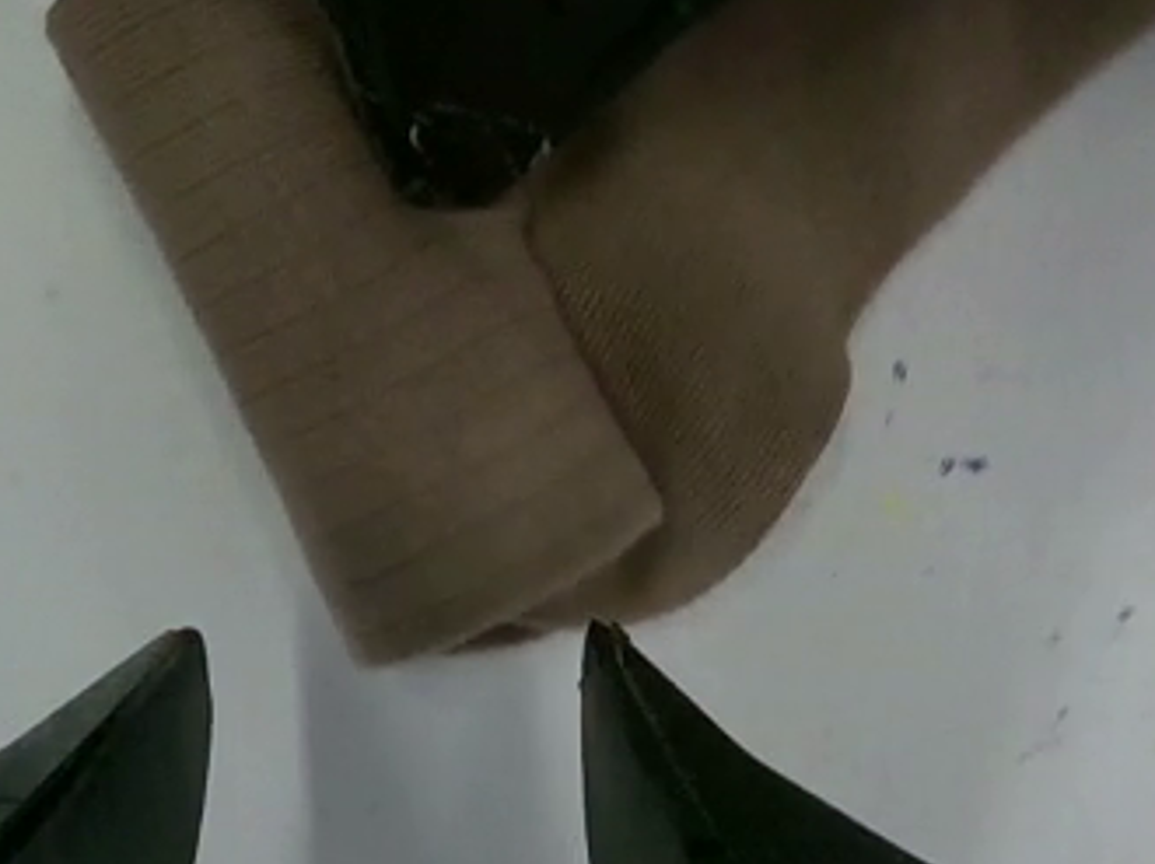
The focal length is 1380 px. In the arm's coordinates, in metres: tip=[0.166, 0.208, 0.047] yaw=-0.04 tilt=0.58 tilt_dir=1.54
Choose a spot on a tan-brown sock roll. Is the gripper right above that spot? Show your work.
Tan-brown sock roll: pixel (537, 411)
Where the gripper would land: (391, 641)
Gap right in the image ≈ 0.016 m
Gap up in the image ≈ 0.025 m
Image right, in the arm's axes = (cos(yaw), sin(yaw)) = (cos(-0.04), sin(-0.04)) = (0.999, -0.040)
Image up, in the arm's axes = (-sin(yaw), cos(yaw)) = (0.040, 0.999)
Move = gap right * image right + gap up * image up = 0.016 * (0.999, -0.040) + 0.025 * (0.040, 0.999) = (0.017, 0.024) m
New position = tip + move = (0.166, 0.208) + (0.017, 0.024) = (0.183, 0.232) m
Distance to move = sqrt(0.017^2 + 0.024^2) = 0.029 m
Lined up (within 0.02 m)? 0.029 >= 0.02, so no
